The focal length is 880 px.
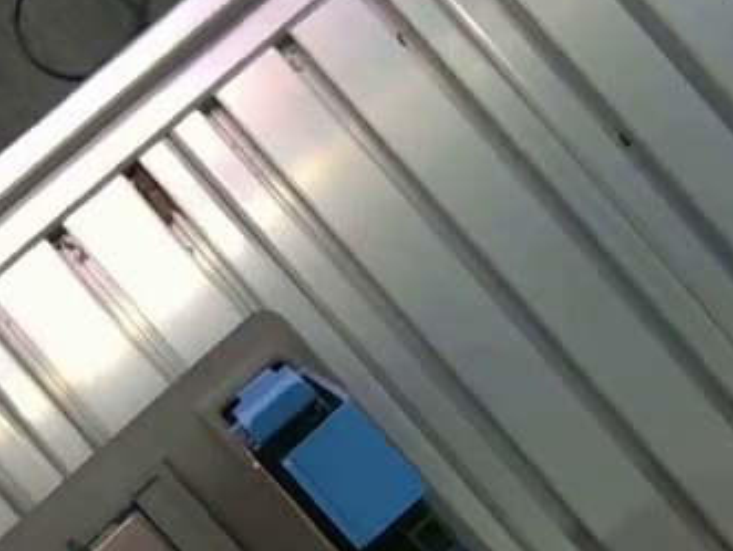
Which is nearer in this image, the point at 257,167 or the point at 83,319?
the point at 83,319

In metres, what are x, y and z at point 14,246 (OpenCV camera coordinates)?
(-0.139, -0.012, 0.335)

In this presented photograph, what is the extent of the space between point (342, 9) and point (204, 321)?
13.8 cm

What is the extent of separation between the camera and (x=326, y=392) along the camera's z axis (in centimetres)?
20.3

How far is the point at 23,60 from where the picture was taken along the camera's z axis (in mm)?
1166

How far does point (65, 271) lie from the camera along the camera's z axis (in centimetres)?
33.8

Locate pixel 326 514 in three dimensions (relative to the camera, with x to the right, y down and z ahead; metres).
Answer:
(-0.009, 0.051, 0.185)

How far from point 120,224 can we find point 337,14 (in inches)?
4.83

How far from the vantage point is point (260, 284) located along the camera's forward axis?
0.349 meters

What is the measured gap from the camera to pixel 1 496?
1.058 feet

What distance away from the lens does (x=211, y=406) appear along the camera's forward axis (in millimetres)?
329

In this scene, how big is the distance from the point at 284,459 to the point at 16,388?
185mm

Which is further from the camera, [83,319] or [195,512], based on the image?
[83,319]

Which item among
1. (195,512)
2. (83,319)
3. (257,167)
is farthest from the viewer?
(257,167)

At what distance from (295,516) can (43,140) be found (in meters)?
0.179

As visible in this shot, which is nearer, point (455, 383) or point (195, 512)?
point (195, 512)

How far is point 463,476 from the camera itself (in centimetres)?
35.5

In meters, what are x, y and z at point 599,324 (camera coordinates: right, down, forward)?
(0.092, 0.020, 0.370)

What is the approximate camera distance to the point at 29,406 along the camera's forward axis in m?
0.329

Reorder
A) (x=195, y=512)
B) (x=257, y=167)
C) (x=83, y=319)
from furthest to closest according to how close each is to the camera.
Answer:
(x=257, y=167), (x=83, y=319), (x=195, y=512)

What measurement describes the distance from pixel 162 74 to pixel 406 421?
0.565 ft

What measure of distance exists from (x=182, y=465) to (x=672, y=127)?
240 millimetres

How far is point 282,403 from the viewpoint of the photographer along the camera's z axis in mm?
186
